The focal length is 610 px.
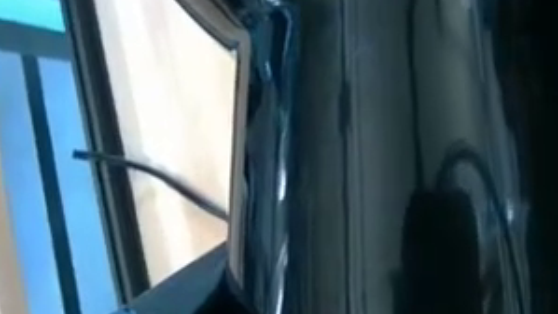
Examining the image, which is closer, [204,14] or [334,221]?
[334,221]

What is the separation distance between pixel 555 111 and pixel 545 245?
17 mm

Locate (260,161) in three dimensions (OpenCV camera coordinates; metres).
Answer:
(-0.002, 0.001, 0.083)

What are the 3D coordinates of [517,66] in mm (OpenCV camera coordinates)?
(30, -12, 74)

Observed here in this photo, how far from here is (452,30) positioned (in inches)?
2.92

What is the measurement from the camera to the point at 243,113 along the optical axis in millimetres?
90

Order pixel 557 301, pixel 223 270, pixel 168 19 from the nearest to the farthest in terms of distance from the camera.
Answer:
pixel 557 301
pixel 223 270
pixel 168 19

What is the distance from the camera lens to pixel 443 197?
7.1 cm

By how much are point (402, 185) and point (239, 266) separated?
1.02 inches

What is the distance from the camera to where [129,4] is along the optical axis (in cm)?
52.3

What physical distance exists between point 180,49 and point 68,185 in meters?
0.16

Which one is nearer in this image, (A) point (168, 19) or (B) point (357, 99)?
(B) point (357, 99)

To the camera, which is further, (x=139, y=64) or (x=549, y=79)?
(x=139, y=64)

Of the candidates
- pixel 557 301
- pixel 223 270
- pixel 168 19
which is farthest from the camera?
pixel 168 19

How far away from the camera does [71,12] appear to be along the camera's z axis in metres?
0.55

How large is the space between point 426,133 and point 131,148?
1.522 feet

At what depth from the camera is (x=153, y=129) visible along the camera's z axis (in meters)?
0.50

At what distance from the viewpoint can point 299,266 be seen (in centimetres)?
7.5

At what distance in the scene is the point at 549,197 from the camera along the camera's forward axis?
7.2 centimetres

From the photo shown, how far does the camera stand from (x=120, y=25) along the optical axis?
528mm

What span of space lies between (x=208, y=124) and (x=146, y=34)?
0.10 meters

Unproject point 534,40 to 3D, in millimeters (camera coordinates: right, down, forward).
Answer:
(33, -15, 75)

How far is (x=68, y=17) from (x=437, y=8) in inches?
20.58
